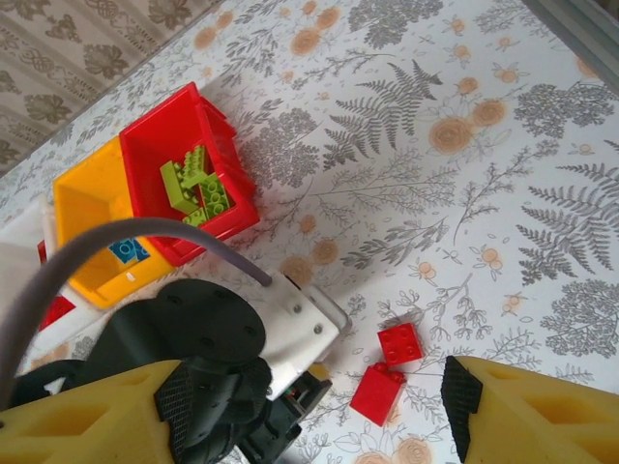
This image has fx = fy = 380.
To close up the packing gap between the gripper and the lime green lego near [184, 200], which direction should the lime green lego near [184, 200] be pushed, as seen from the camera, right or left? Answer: Right.
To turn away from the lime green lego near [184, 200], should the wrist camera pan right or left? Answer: Right.
